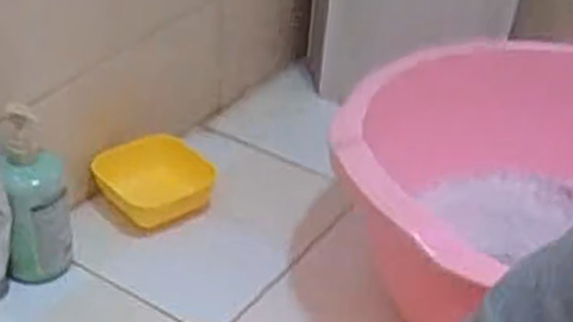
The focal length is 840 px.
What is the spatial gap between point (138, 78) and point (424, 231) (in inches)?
26.80

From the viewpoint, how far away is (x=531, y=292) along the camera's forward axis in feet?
1.42

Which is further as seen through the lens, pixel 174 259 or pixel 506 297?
pixel 174 259

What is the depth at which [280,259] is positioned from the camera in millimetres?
915

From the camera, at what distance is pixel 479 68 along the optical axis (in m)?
0.94

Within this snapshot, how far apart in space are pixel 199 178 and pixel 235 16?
0.34 m

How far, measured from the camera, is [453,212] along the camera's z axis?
0.92 m

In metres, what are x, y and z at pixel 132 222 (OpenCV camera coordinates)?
(-0.164, 0.065, 0.883)

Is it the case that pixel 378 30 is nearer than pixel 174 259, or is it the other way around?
pixel 174 259

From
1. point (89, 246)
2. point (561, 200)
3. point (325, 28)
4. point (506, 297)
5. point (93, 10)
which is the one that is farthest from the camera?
point (325, 28)

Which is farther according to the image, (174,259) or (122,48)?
(122,48)

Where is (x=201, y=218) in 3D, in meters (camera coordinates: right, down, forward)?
(-0.091, 0.062, 0.893)

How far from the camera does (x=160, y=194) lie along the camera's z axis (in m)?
0.90

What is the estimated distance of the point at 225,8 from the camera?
3.758ft

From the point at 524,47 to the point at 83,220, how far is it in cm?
51.2

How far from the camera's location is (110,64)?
1185 millimetres

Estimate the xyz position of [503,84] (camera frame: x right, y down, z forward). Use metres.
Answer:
(0.236, -0.083, 0.970)

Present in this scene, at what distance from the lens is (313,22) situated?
136.1 centimetres

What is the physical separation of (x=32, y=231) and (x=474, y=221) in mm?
463

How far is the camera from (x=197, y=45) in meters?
1.21

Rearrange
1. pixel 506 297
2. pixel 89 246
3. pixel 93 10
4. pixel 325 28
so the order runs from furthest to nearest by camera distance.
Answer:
pixel 325 28, pixel 93 10, pixel 89 246, pixel 506 297

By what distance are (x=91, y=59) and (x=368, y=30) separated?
18.31 inches

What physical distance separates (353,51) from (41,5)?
552mm
